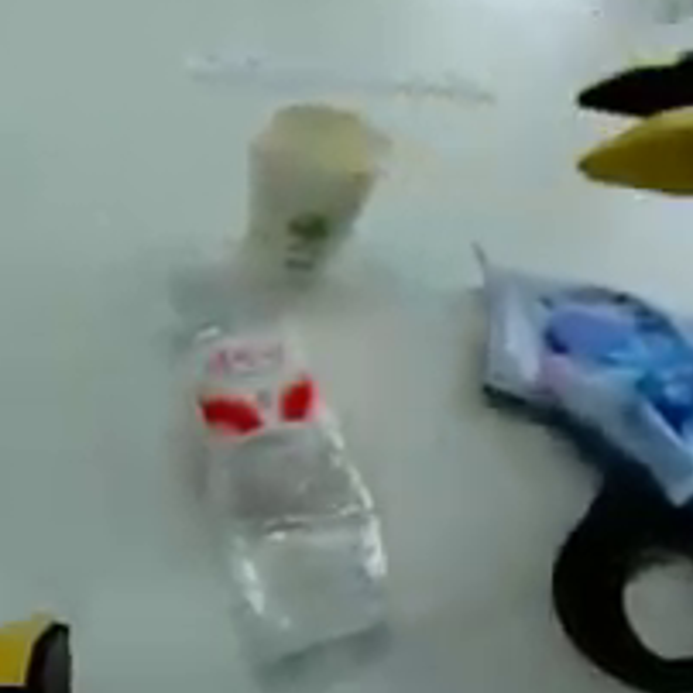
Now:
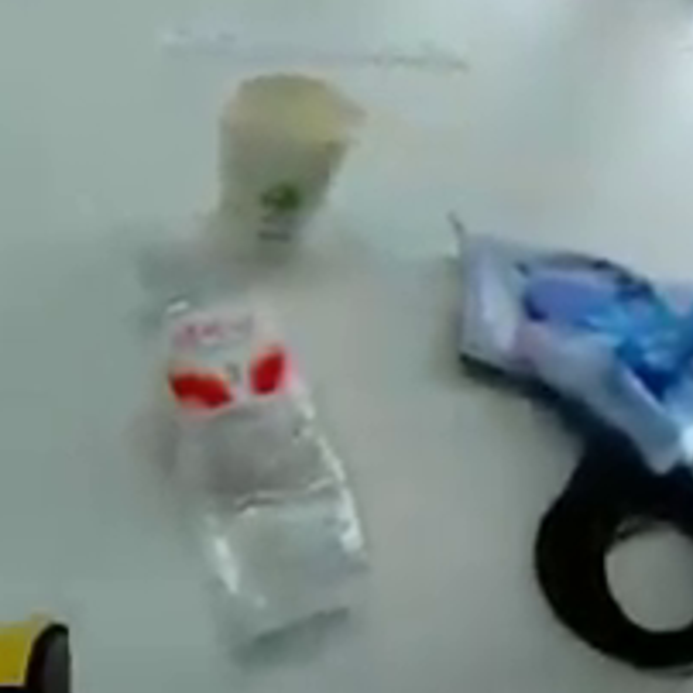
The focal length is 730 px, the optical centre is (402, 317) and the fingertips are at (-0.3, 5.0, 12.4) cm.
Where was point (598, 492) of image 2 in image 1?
[616, 523]
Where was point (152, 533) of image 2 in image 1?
[179, 552]
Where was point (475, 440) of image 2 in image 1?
[497, 470]
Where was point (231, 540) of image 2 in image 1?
[258, 562]
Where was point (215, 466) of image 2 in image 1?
[245, 490]
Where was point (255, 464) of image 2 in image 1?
[284, 489]
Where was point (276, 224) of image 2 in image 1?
[303, 253]
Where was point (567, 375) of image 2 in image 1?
[587, 406]
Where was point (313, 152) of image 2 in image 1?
[342, 182]
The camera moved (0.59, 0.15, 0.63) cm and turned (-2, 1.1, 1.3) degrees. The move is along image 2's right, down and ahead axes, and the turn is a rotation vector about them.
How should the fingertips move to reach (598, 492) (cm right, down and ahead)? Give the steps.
In image 1: (616, 523)
Lens distortion: too large to triangulate
Estimated depth ≈ 32.1 cm
Right of the camera ≈ 9.0 cm
Down from the camera ≈ 8.1 cm
Offset = (right, down, depth) - fingertips = (9.0, 8.1, 32.1) - (-0.3, 5.0, 12.4) = (9.3, 3.1, 19.7) cm
If I closed now, would that point be between the fingertips? no
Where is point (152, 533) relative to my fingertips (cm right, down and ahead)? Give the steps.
In image 1: (179, 552)
Lens distortion: too large to triangulate
Estimated depth ≈ 25.9 cm
Right of the camera ≈ -9.6 cm
Down from the camera ≈ 8.3 cm
Offset = (right, down, depth) - fingertips = (-9.6, 8.3, 25.9) - (-0.3, 5.0, 12.4) = (-9.3, 3.3, 13.5) cm
If I closed now, would that point be between the fingertips? no
